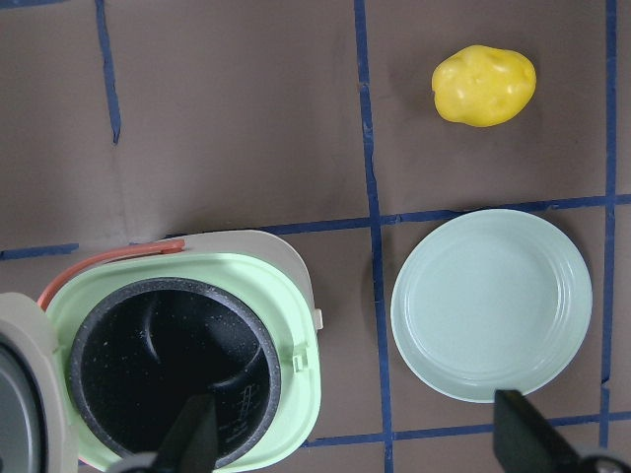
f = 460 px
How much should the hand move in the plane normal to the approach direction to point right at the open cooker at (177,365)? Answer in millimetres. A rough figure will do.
131 to the left, then 76 down
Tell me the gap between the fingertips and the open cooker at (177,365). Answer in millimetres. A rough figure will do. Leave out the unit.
268
